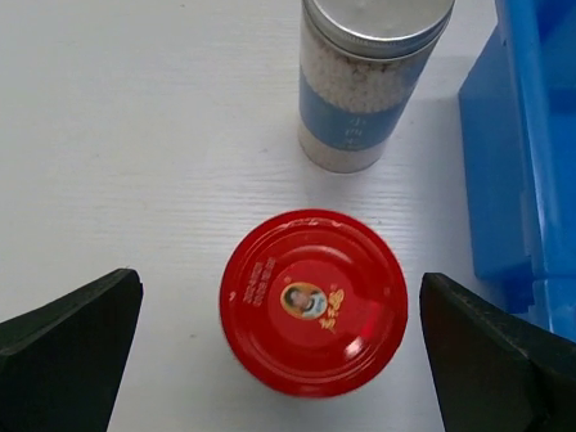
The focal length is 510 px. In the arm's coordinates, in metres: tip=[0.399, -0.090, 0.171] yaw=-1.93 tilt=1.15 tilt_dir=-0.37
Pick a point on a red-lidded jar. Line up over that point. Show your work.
Red-lidded jar: pixel (311, 292)
Where the gripper would land: (277, 294)
Error right in the picture: about 0.012 m
Error up in the picture: about 0.001 m
Picture right, in the arm's axes = (cos(yaw), sin(yaw)) = (cos(-1.93), sin(-1.93)) = (-0.352, -0.936)
Picture up, in the arm's axes = (-sin(yaw), cos(yaw)) = (0.936, -0.352)
Move = error right * picture right + error up * picture up = 0.012 * (-0.352, -0.936) + 0.001 * (0.936, -0.352) = (-0.003, -0.012) m
New position = tip + move = (0.399, -0.090) + (-0.003, -0.012) = (0.396, -0.102) m
Length of the move = sqrt((-0.003)^2 + (-0.012)^2) = 0.012 m
Lined up before the move (within 0.02 m)? 0.012 < 0.02, so yes
